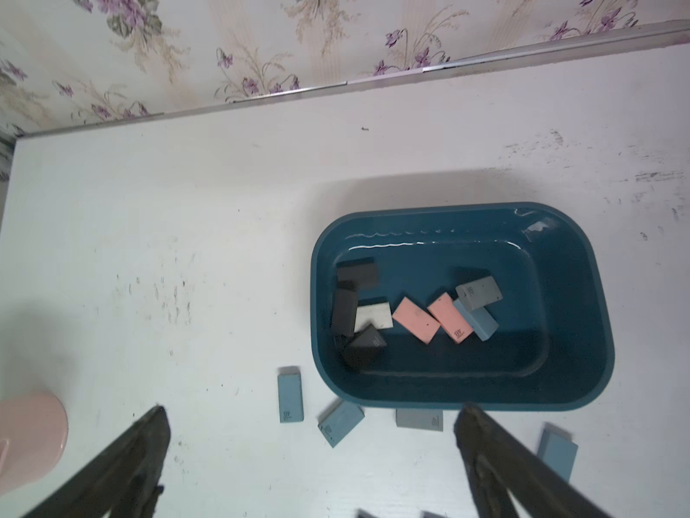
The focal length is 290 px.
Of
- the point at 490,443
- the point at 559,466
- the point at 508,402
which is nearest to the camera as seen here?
the point at 490,443

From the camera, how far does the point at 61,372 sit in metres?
0.325

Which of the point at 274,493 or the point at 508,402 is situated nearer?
the point at 508,402

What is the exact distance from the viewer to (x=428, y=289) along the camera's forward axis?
33.2 centimetres

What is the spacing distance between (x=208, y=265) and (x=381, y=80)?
1.074 ft

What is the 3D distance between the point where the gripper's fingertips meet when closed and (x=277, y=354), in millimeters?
244

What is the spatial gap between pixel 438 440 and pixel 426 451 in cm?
1.6

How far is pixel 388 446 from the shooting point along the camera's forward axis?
0.998 ft

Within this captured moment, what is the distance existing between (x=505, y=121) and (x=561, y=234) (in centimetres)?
16.1

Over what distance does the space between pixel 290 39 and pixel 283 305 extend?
12.06 inches

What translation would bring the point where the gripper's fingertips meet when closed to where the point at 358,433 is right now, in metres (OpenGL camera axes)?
(0.023, -0.120, -0.212)

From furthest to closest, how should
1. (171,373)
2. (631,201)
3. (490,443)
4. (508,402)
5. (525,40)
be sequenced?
(525,40) → (631,201) → (171,373) → (508,402) → (490,443)

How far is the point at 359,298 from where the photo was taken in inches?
12.99

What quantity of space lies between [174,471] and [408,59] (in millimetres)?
554

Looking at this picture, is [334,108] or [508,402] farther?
[334,108]

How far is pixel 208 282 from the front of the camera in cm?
34.3

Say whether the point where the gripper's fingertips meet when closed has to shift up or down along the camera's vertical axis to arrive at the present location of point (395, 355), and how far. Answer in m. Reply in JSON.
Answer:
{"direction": "down", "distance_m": 0.046}

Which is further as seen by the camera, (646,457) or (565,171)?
(565,171)

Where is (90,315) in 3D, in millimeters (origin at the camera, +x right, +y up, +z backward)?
(-326, -68, -338)

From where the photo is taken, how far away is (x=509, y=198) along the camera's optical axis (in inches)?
13.91

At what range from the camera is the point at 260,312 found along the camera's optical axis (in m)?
0.334

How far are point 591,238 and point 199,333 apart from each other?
0.448 metres

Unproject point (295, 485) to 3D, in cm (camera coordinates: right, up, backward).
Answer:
(-5.3, -21.9, -29.8)

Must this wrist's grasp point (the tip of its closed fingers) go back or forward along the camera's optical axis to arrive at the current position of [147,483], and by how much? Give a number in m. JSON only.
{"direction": "back", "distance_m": 0.017}

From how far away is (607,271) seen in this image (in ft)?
1.099

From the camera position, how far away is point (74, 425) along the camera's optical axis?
1.027ft

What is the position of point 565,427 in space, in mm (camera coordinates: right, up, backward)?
(209, -151, -306)
